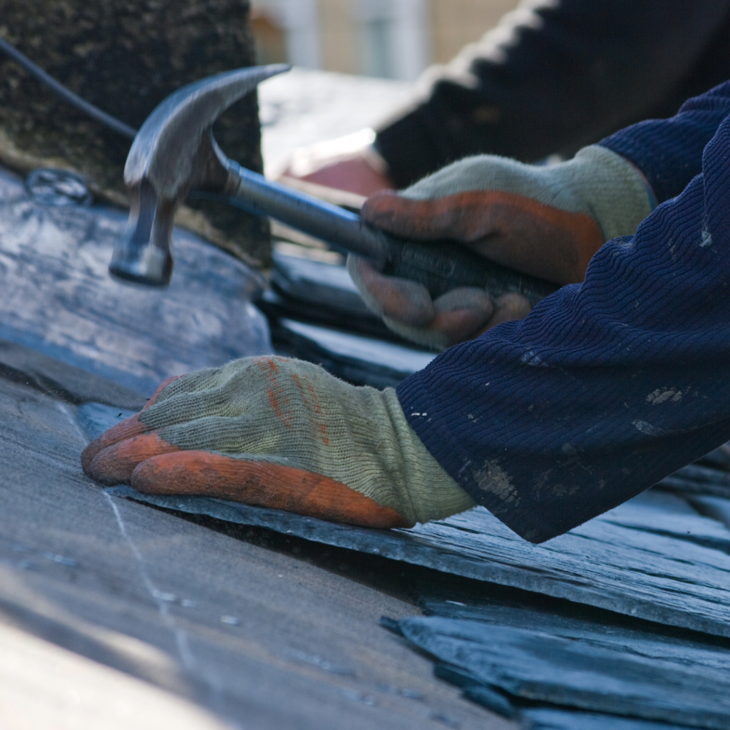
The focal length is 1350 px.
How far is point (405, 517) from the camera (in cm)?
69.6
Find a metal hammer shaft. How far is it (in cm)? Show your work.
Location: (381, 244)
Endpoints: (226, 186), (542, 297)
Apparent size = √((542 - 226)² + (297 - 186)²) = 335 px
Physical size ≈ 20.2 cm
Distance = focal length · physical size / apparent size = 1350 · 20.2 / 335 = 81.4 cm
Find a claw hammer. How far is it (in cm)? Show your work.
Location: (208, 170)
Endpoints: (131, 155), (547, 294)
Apparent size = √((547 - 131)² + (294 - 155)²) = 439 px
Physical size ≈ 24.8 cm
Distance = focal length · physical size / apparent size = 1350 · 24.8 / 439 = 76.3 cm
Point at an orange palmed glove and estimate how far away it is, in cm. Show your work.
Location: (279, 447)
Endpoints: (90, 444), (469, 496)
Apparent size = √((469 - 90)² + (496 - 444)²) = 383 px
Physical size ≈ 19.2 cm
Distance = focal length · physical size / apparent size = 1350 · 19.2 / 383 = 67.7 cm
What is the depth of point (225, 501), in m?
0.649
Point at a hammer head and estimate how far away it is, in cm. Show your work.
Location: (177, 169)
Endpoints: (122, 278), (224, 72)
Apparent size = √((224 - 122)² + (278 - 72)²) = 230 px
Physical size ≈ 12.6 cm
Distance = focal length · physical size / apparent size = 1350 · 12.6 / 230 = 74.0 cm
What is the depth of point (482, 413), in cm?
68.4
